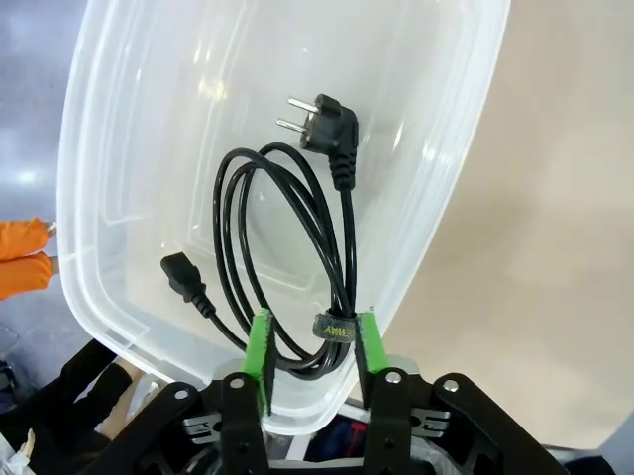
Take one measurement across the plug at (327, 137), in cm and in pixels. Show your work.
Real size ≈ 3.3 cm
Edges: (312, 151), (354, 114)
Size in pixels = √((354 − 312)² + (151 − 114)²) = 56 px
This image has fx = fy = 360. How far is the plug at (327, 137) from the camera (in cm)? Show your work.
Depth = focal length × real size ÷ size in pixels = 360 × 3.3 ÷ 56 = 21.2 cm
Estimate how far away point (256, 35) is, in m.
0.232
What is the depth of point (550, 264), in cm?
24.6
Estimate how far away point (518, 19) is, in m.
0.193
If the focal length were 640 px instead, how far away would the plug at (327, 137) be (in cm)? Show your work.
Depth = focal length × real size ÷ size in pixels = 640 × 3.3 ÷ 56 = 37.7 cm
